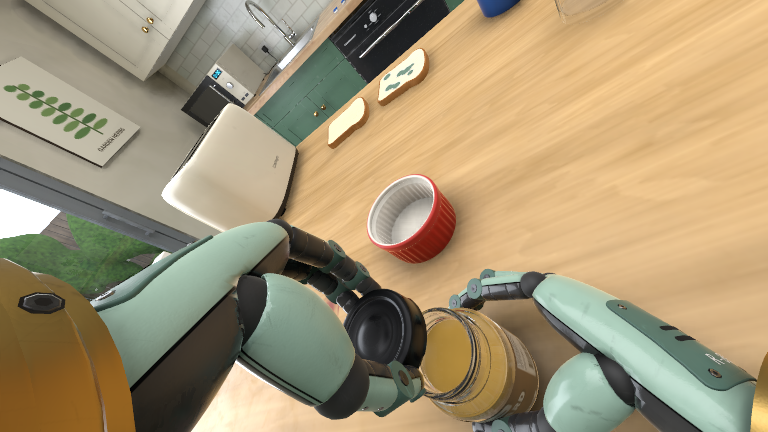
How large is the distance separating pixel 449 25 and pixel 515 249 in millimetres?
507

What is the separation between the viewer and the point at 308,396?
75 mm

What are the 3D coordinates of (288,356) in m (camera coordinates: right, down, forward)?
(-0.024, 0.036, 0.070)

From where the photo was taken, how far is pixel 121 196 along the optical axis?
1580 mm

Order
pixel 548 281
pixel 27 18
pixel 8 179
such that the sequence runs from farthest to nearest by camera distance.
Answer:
pixel 27 18 > pixel 8 179 > pixel 548 281

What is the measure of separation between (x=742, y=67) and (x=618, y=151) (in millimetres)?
90

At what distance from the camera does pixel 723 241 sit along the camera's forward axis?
0.160 metres

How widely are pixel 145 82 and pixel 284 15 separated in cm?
114.9

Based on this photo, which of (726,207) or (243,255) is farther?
(726,207)

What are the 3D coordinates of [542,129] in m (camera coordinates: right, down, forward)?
(0.161, -0.088, 0.279)

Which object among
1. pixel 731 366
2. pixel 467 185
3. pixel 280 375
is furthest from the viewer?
pixel 467 185

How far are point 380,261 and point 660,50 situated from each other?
0.332 m

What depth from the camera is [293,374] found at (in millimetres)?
71

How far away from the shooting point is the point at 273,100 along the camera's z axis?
5.967ft

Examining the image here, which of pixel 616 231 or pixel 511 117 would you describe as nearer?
pixel 616 231

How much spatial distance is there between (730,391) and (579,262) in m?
0.118

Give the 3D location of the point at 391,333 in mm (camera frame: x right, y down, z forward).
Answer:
(4, 58, 135)

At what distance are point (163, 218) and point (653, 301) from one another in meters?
2.171

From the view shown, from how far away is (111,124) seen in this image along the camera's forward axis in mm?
1695

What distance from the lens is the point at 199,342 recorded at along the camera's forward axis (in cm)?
5.3

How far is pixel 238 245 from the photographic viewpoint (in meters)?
0.081

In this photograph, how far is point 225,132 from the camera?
551mm

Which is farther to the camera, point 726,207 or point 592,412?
point 726,207
